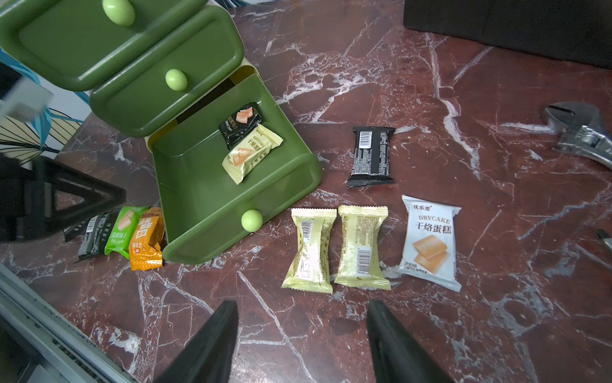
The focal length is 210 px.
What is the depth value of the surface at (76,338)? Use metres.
Maybe 0.299 m.
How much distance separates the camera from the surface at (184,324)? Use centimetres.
26.0 cm.
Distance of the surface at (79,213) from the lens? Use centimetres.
Close to 20.8 cm.
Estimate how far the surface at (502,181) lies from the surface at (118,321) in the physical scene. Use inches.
Estimated: 19.4 in.
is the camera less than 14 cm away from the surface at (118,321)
no
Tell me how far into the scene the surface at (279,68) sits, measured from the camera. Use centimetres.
Close to 41.5 cm.
